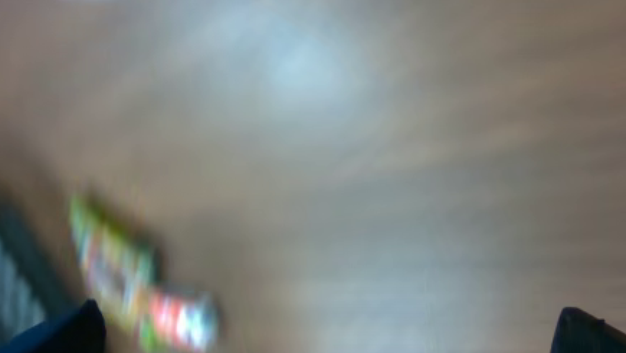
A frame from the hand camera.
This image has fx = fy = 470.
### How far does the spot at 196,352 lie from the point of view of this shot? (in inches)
22.1 inches.

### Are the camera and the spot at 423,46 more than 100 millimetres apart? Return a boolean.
True

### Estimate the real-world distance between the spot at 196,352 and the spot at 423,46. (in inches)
17.6 inches.

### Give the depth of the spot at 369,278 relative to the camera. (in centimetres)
38.0 centimetres.

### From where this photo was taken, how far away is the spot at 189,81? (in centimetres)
40.0 centimetres.

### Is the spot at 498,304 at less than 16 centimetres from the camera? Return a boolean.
False

